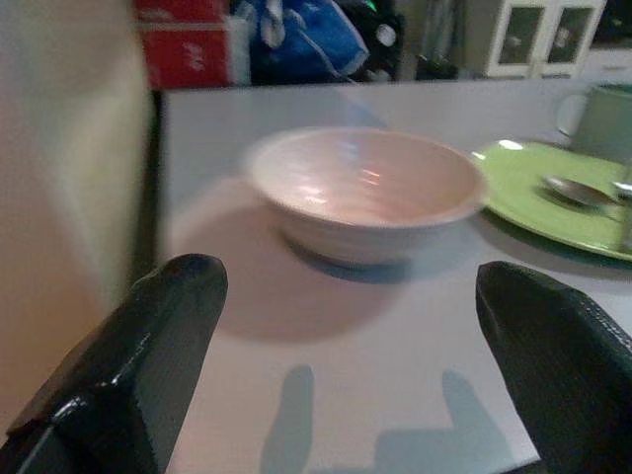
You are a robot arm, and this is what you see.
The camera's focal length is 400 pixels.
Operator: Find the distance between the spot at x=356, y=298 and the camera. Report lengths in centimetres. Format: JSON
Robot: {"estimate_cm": 27.2}
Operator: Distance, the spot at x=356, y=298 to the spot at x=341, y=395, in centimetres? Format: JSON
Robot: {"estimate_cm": 7.5}
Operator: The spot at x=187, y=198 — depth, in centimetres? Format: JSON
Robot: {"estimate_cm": 38.0}
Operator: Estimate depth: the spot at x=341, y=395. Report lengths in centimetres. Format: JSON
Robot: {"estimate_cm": 21.2}
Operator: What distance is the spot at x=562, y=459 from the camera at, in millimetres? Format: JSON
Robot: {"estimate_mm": 70}
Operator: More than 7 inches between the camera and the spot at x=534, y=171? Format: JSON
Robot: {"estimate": true}
